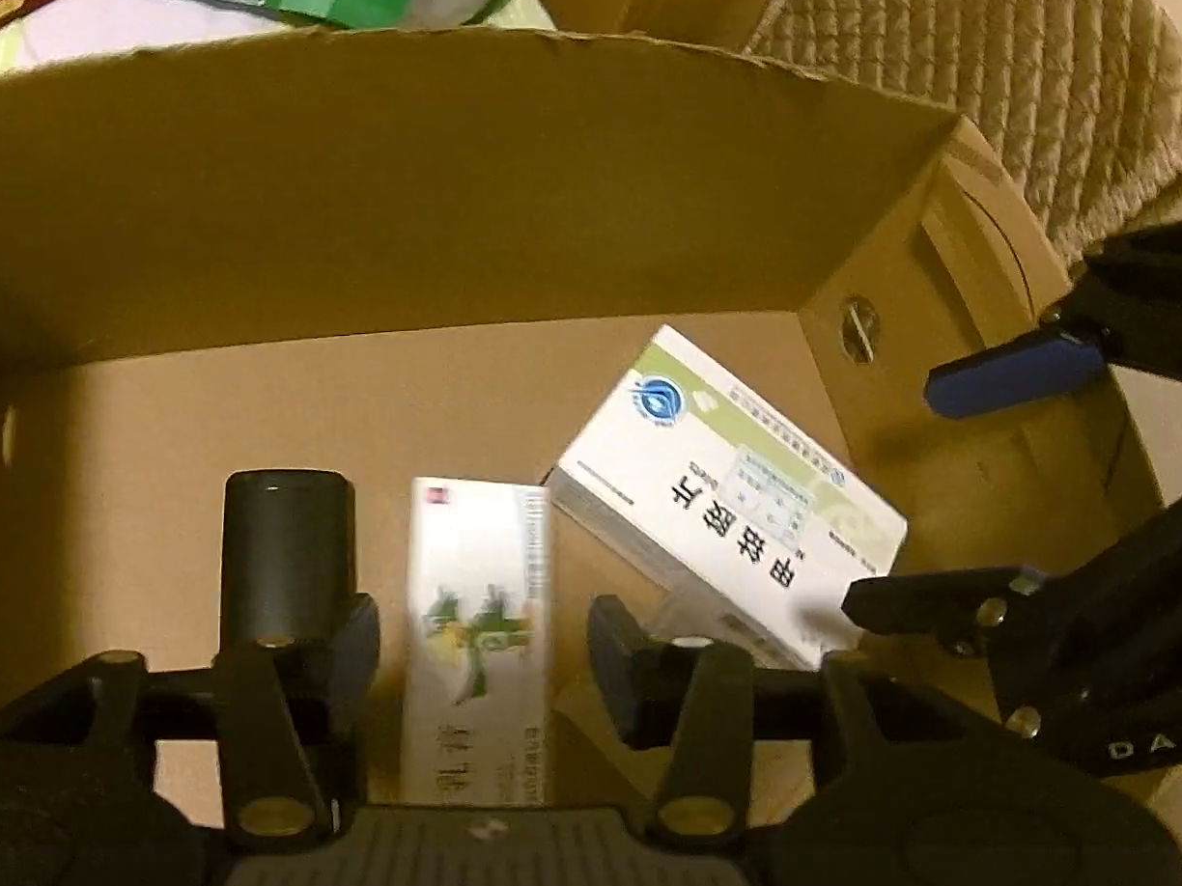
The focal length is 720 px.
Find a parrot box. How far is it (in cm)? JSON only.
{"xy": [480, 588], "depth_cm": 19.5}
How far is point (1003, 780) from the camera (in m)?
0.054
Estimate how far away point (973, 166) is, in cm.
18.1
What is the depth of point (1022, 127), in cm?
42.5
